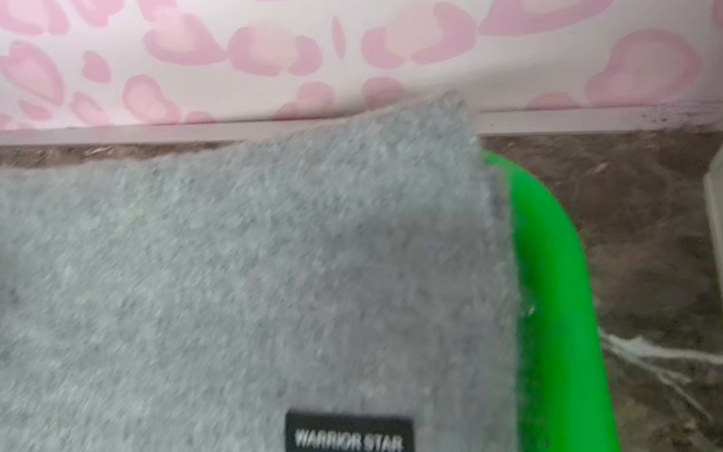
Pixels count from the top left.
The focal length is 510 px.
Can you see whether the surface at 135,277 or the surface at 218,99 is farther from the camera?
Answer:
the surface at 218,99
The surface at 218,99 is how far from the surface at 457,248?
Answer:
I get 30.1 cm.
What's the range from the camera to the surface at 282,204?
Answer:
It's roughly 24.2 cm from the lens.
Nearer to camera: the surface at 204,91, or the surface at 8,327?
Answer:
The surface at 8,327 is in front.
